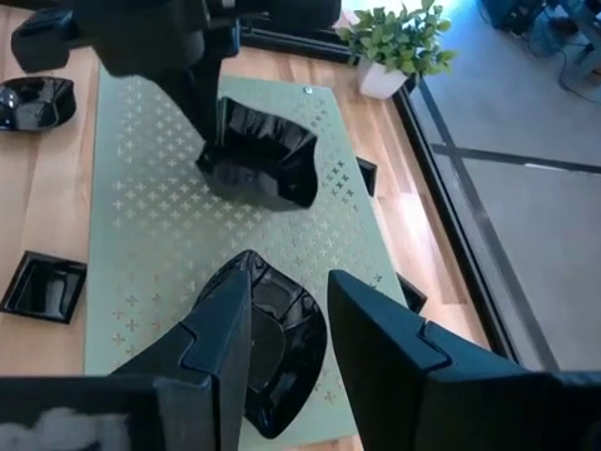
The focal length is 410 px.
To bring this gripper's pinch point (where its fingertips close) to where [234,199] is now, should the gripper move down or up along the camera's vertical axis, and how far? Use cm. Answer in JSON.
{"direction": "up", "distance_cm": 3.8}

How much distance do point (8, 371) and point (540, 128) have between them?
117.82 inches

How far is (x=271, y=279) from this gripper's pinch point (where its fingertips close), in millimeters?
156

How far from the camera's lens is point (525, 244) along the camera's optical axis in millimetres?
2025

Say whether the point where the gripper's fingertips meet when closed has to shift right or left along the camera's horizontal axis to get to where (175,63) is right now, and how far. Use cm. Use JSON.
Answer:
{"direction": "left", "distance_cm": 6.0}

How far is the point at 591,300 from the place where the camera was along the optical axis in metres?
1.981

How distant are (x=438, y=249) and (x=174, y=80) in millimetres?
448

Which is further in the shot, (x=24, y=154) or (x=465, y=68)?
(x=465, y=68)

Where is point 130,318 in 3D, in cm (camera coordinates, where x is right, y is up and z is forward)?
(-10.4, -5.7, 24.2)

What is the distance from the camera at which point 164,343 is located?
6.4 centimetres

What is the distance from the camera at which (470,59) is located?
2.852 meters

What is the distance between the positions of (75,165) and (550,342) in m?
1.901

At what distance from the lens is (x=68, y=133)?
462 millimetres

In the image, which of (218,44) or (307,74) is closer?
(218,44)

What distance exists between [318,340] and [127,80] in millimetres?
267

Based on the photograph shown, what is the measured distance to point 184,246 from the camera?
11.08 inches

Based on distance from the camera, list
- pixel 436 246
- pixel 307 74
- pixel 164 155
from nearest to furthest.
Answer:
1. pixel 164 155
2. pixel 436 246
3. pixel 307 74

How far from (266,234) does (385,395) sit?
0.241 meters

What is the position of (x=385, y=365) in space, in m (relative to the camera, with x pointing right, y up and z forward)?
(0.015, -0.025, 0.075)

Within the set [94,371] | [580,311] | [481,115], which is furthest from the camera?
[481,115]

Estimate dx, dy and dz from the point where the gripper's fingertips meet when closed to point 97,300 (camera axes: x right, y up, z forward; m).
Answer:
(-0.124, -0.027, 0.129)

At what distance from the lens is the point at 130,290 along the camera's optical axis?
0.821ft

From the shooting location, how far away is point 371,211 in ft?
1.187

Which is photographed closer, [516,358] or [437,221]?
[516,358]

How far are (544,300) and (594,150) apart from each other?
4.598ft

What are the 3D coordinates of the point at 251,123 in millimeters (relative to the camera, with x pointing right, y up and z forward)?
(-38, 77, 307)

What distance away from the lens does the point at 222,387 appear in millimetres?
61
